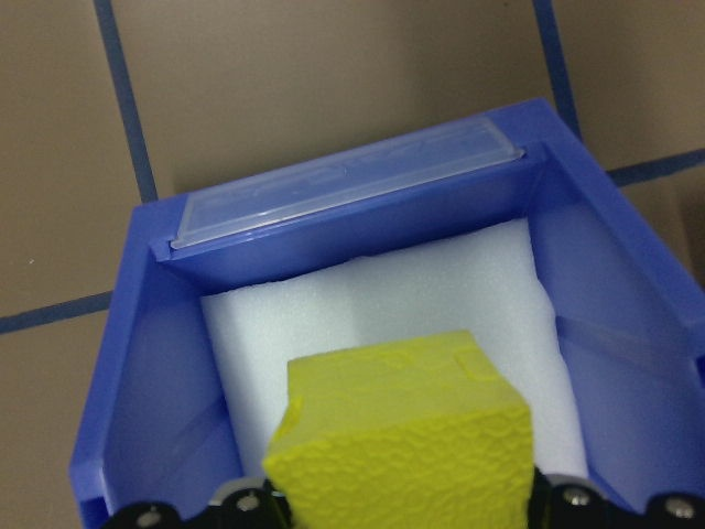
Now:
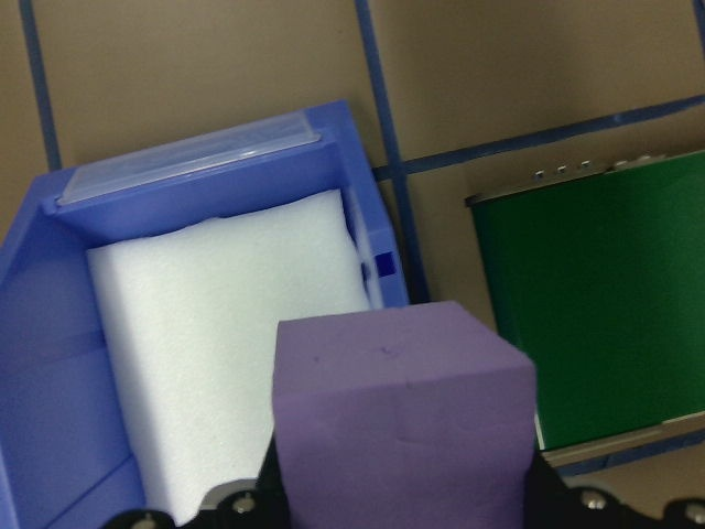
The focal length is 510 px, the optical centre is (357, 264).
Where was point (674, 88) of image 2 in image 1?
out of view
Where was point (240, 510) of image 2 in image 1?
on the gripper
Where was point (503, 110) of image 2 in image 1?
out of view
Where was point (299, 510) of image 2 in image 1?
on the gripper
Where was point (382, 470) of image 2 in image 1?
out of view
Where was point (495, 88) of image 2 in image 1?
out of view
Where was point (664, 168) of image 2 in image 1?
out of view
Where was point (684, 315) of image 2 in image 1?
out of view
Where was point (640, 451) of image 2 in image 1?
out of view
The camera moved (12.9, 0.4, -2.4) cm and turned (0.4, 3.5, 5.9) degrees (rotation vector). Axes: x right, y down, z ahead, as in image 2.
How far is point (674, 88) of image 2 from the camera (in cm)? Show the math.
In image 1: out of view, so can't triangulate
Estimated depth ≈ 35.5 cm
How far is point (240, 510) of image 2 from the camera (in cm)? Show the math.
In image 1: it moves with the camera, so can't triangulate
Estimated depth ≈ 10.5 cm
